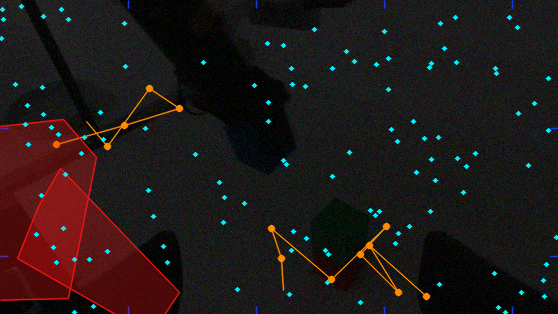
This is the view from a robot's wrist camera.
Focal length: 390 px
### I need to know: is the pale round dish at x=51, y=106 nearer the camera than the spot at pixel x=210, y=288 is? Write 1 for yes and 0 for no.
0

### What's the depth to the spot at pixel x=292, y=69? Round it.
~92 cm

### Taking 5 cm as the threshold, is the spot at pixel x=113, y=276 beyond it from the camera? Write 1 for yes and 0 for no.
1

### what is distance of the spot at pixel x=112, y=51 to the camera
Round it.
~106 cm

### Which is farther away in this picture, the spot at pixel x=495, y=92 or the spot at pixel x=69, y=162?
The spot at pixel x=69, y=162

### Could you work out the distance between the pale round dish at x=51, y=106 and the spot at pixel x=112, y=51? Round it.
~28 cm

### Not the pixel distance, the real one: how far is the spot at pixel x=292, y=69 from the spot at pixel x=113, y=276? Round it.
~87 cm

